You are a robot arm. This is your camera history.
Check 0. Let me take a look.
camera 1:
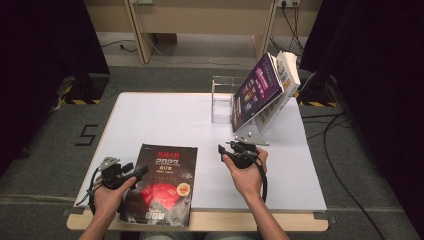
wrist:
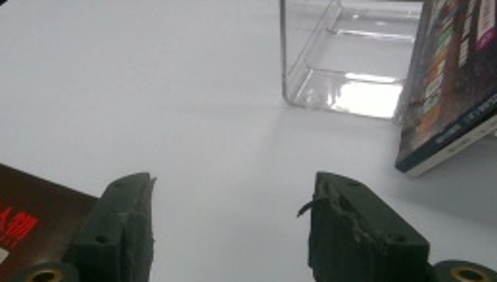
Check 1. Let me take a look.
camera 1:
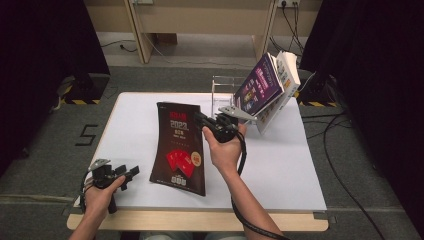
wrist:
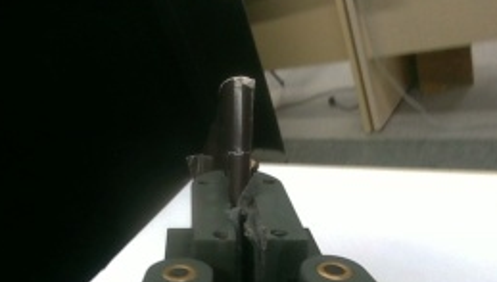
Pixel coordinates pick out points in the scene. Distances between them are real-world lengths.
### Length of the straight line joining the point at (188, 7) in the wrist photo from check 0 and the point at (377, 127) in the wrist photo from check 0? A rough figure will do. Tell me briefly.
Straight line: 26 centimetres.

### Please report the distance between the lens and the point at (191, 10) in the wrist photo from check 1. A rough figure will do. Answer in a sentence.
That's 150 centimetres.

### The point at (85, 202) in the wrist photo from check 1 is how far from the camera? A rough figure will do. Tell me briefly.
Maybe 133 centimetres.

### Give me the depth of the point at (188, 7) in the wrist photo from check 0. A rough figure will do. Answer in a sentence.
I'd say 45 centimetres.

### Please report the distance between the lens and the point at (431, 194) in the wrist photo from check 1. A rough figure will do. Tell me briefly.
Around 42 centimetres.

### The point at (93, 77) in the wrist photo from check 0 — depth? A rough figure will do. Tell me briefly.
Close to 37 centimetres.

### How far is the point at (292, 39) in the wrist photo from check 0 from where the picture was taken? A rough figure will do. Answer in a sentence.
The camera is 29 centimetres from the point at (292, 39) in the wrist photo from check 0.

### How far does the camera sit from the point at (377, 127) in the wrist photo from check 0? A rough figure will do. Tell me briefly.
Somewhere near 29 centimetres.

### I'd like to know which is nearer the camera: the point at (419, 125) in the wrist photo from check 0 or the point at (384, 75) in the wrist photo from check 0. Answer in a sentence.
The closer one is the point at (419, 125) in the wrist photo from check 0.

